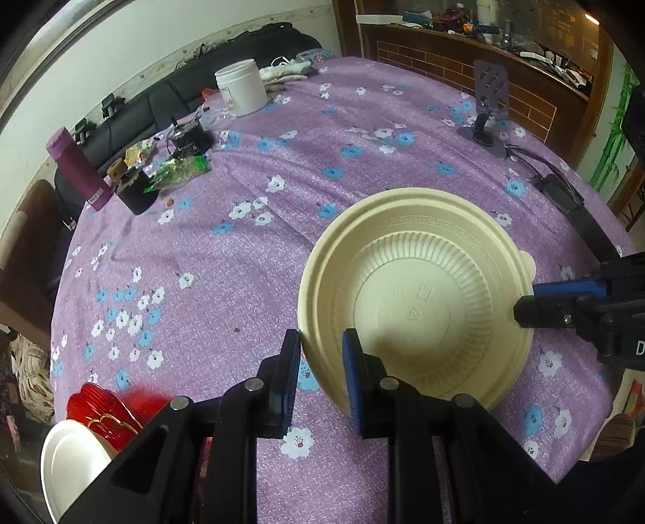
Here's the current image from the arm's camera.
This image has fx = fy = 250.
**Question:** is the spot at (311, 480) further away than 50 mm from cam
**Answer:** Yes.

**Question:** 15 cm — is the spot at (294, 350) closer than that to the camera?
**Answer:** Yes.

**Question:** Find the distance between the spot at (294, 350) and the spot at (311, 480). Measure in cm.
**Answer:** 11.2

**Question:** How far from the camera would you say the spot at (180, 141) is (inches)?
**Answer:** 12.7

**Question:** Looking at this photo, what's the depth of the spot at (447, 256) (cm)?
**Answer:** 15.6

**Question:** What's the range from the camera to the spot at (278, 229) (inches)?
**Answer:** 9.3

